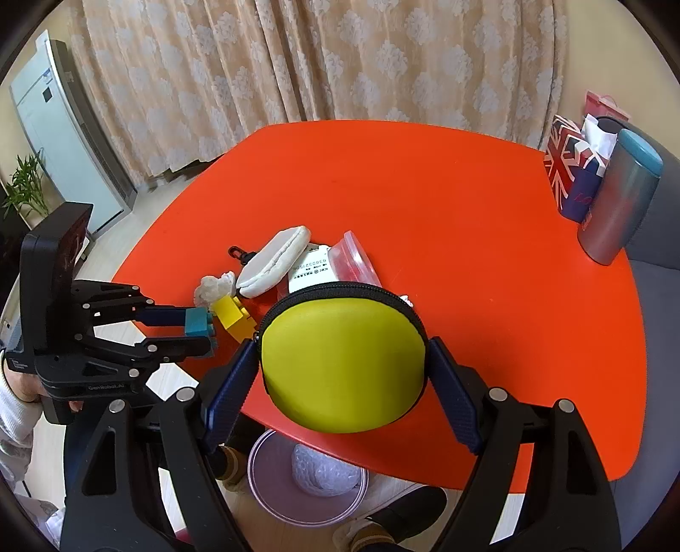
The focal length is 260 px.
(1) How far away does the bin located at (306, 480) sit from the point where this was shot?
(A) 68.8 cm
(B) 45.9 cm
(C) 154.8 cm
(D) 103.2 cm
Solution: B
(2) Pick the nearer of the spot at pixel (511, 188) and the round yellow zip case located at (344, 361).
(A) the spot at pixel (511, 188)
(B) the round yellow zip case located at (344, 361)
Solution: B
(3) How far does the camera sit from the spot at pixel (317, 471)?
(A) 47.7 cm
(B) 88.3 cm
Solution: A
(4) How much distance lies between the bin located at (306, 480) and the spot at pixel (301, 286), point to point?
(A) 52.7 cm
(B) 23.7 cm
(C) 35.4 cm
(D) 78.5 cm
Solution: A
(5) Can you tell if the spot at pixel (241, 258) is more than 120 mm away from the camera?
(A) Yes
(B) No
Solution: A
